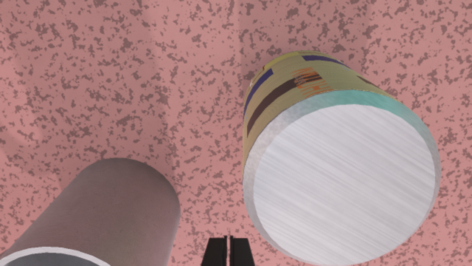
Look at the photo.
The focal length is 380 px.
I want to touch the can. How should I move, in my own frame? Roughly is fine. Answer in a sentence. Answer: To touch the can, the robot must shift its gripper 4 cm to the right, 3 cm up and 1 cm forward.
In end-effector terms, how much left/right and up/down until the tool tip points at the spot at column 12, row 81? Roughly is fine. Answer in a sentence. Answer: In the wrist camera view, aligning the jaws with the spot at column 12, row 81 takes a move of 14 cm to the left and 4 cm up.
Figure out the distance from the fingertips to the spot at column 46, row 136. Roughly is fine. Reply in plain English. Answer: Distance from the fingertips to the spot at column 46, row 136: 18 cm.
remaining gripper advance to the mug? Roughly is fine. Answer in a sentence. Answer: Looking down the gripper's axis, the fingertips are behind the mug by 5 cm.
